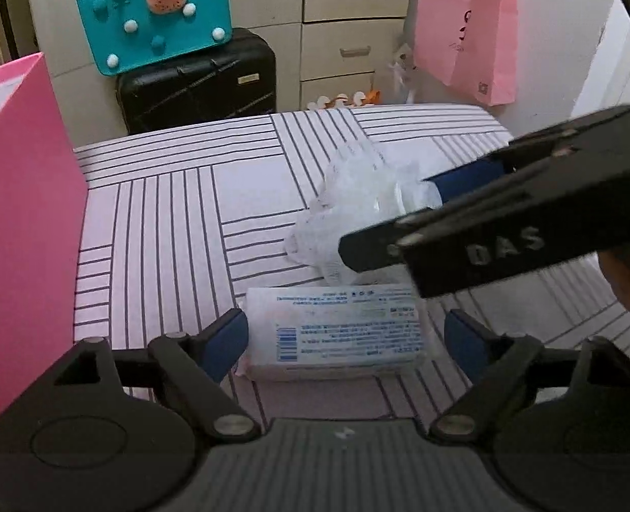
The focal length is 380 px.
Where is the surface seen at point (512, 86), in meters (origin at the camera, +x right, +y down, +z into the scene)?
(0.425, -0.362, 0.682)

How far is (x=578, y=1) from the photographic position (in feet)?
1.48

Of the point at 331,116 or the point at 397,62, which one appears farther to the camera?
the point at 397,62

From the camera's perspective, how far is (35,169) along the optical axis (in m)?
0.15

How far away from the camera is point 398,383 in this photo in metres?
0.17

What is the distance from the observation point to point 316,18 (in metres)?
0.90

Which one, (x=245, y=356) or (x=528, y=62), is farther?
(x=528, y=62)

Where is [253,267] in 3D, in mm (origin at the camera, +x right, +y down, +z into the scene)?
(-35, 6, 212)

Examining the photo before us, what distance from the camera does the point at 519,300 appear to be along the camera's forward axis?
0.663 feet

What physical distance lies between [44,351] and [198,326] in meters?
0.08

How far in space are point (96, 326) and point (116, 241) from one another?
61 mm

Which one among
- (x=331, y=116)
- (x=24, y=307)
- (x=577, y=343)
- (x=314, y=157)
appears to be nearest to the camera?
(x=24, y=307)

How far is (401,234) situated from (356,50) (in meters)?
1.07

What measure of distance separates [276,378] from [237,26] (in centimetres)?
94.4

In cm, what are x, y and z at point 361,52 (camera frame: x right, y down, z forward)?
(13.5, -61.7, 103.5)

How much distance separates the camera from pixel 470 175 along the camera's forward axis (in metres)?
0.18

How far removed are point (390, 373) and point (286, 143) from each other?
0.629 feet

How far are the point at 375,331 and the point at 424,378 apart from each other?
0.127 feet

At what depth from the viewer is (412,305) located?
0.564ft

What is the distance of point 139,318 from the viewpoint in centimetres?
18.6

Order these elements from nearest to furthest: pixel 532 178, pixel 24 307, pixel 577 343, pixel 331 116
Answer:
pixel 532 178
pixel 24 307
pixel 577 343
pixel 331 116

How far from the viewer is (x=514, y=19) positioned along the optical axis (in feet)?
1.91

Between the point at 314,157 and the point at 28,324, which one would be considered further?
the point at 314,157
